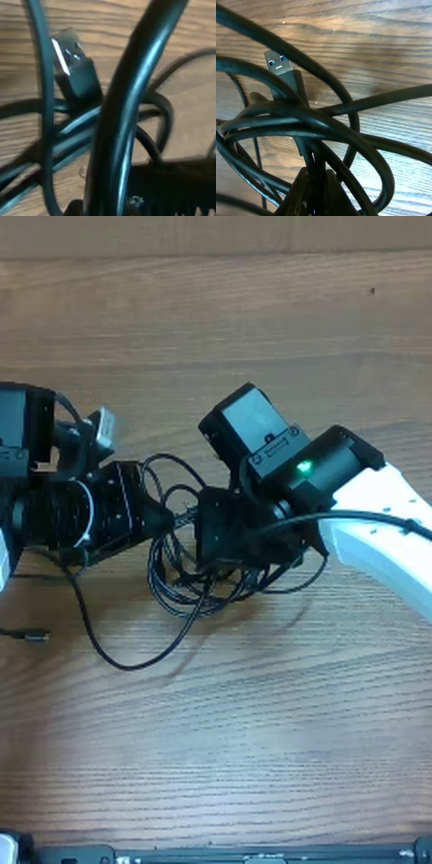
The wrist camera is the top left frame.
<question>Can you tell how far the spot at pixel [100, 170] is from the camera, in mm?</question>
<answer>Its depth is about 82 mm.</answer>
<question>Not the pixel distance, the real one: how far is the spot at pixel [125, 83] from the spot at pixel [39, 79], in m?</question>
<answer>Somewhere around 0.174 m.</answer>
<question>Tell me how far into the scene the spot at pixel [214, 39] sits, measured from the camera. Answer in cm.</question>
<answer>About 39.0 cm.</answer>
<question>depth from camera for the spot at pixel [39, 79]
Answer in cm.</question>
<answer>Depth: 24.8 cm.</answer>
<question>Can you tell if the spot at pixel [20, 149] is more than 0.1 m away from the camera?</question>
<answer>yes</answer>
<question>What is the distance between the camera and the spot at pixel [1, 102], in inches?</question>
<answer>Close to 9.4 in.</answer>
